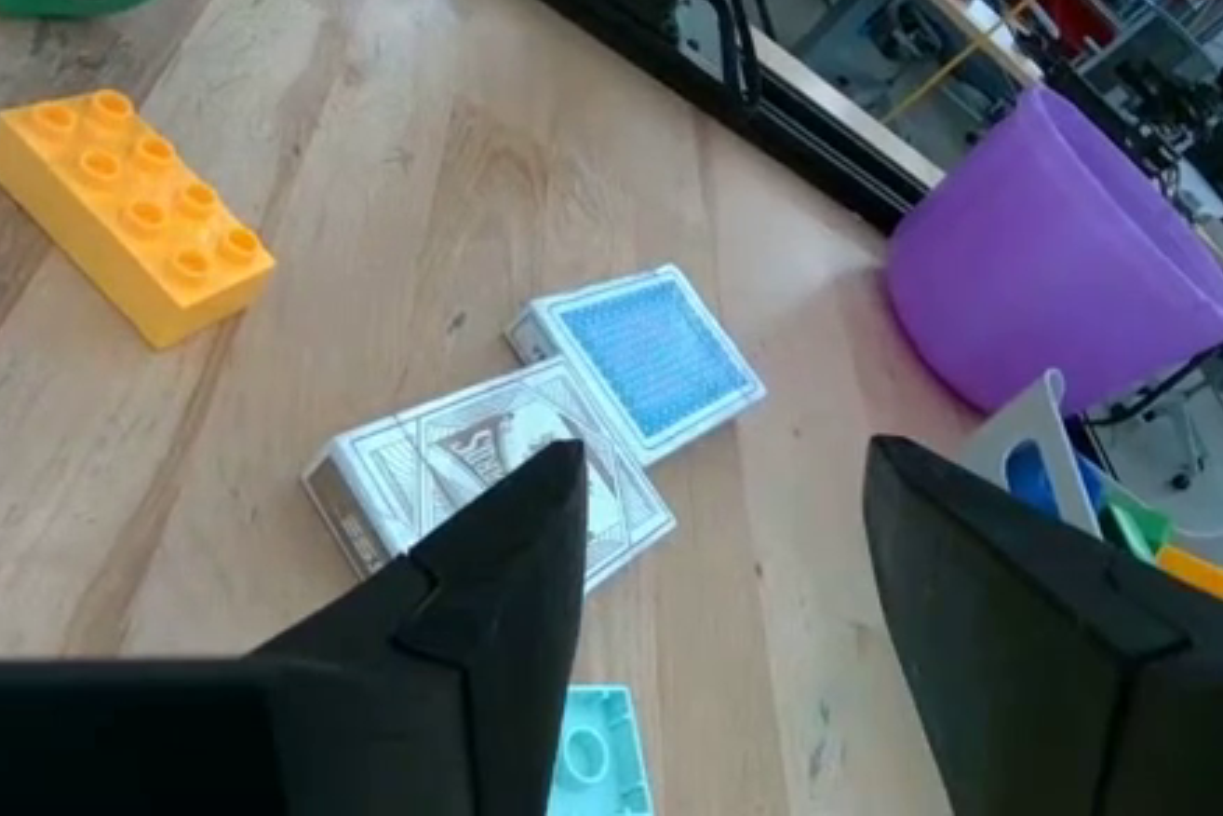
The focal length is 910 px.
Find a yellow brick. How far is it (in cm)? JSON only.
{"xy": [87, 169], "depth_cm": 21.0}
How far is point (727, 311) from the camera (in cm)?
41.0
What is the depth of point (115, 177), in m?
0.214
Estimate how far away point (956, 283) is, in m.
0.488
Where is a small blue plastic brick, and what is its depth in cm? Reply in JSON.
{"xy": [604, 778], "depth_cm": 21.5}
